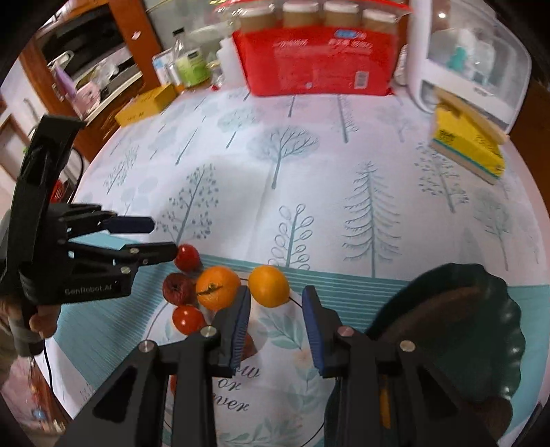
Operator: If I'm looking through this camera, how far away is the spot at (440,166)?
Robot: I'd estimate 21.7cm.
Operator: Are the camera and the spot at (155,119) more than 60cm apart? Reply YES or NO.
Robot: NO
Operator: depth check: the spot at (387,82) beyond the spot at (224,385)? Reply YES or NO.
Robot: YES
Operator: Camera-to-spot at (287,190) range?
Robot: That's 23.0cm.
